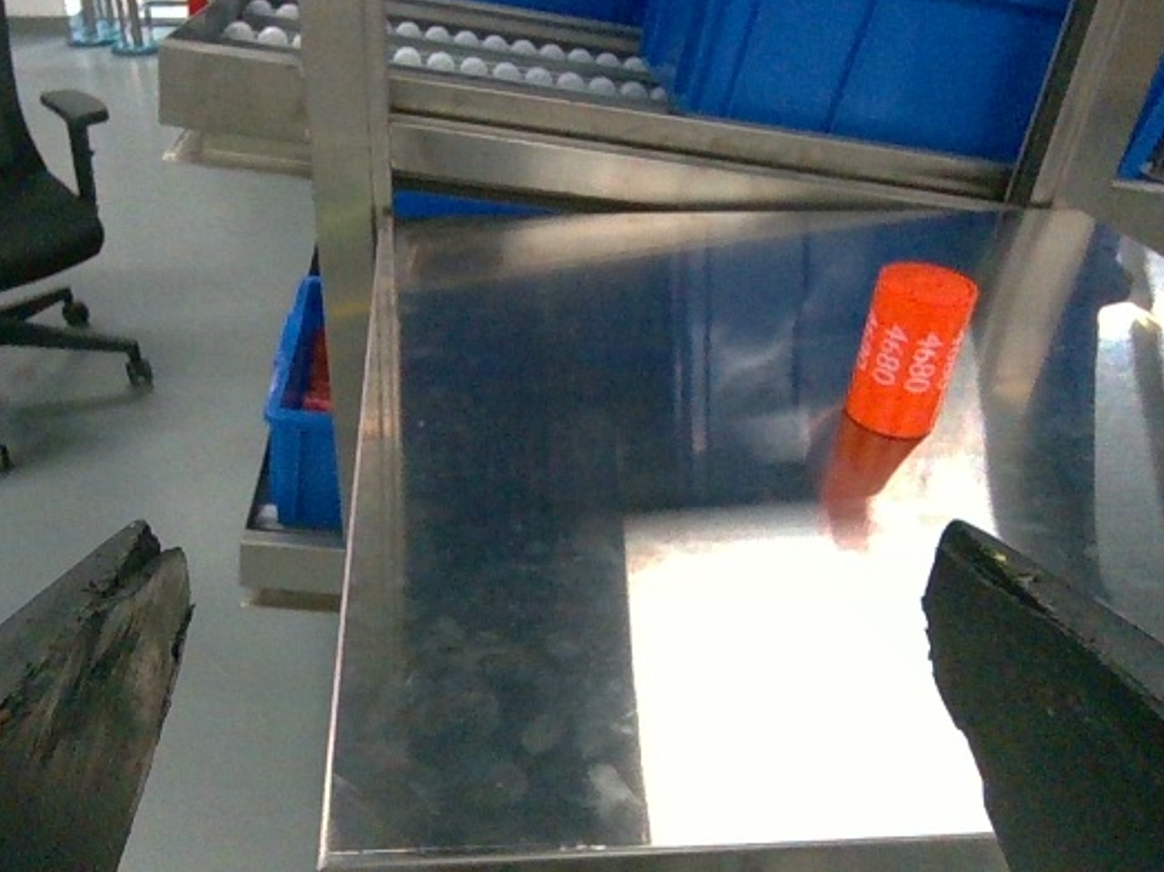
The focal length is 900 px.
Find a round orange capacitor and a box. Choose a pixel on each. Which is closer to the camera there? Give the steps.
Round orange capacitor: pixel (922, 305), depth: about 44.2 cm
Box: pixel (303, 437), depth: about 101.2 cm
Comparison: 44.2 < 101.2
Closer to the camera: round orange capacitor
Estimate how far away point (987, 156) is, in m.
0.847
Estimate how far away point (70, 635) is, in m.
0.078
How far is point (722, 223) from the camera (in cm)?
74.5
